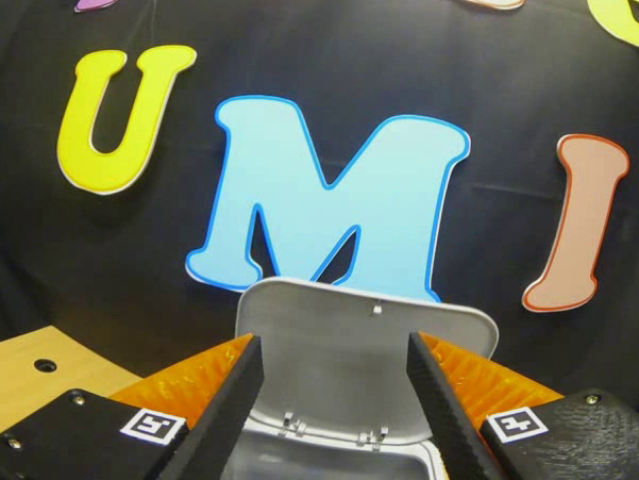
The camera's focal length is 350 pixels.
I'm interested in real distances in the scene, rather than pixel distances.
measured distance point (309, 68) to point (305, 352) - 39 centimeters
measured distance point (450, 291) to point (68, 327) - 75 centimeters
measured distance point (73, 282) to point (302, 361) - 55 centimeters
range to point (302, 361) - 24 centimeters
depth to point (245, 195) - 42 centimeters
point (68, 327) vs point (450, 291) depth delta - 16 centimeters
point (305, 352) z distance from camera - 24 centimeters
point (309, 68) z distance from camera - 40 centimeters
